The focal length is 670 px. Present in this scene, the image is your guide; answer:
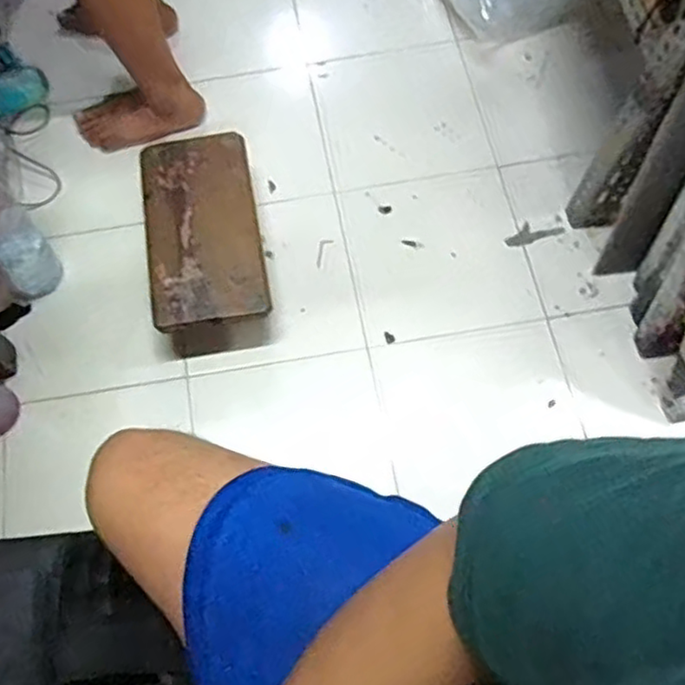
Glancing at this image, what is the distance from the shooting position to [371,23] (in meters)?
1.450

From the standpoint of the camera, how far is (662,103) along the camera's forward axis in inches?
35.76

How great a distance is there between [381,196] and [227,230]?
0.323 m

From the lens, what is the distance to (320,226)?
1.197 meters

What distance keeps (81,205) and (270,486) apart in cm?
88.7

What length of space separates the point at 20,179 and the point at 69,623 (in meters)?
0.936

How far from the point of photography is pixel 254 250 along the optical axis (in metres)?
1.050

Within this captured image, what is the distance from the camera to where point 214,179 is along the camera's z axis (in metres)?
1.091

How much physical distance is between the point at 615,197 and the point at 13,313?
103.2 cm

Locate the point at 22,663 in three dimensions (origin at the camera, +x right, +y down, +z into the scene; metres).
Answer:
(-0.233, 0.234, 0.485)

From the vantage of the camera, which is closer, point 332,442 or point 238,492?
point 238,492

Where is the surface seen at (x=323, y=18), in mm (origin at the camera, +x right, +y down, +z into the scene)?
(-42, -718, 1456)

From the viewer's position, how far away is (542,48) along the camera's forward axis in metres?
1.359

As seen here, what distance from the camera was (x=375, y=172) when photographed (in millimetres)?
1251

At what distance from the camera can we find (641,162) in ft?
3.368

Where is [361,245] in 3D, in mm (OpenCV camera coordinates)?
(32, -172, 1191)

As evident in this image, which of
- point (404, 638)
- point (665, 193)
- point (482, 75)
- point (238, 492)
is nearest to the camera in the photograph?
point (404, 638)

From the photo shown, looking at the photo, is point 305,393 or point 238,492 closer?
point 238,492

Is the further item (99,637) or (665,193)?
(665,193)

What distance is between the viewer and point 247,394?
1.066 metres

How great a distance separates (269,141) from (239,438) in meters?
0.577

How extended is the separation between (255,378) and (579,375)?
1.728 ft

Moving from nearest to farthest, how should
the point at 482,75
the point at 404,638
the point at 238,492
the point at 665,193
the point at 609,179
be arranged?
the point at 404,638
the point at 238,492
the point at 665,193
the point at 609,179
the point at 482,75
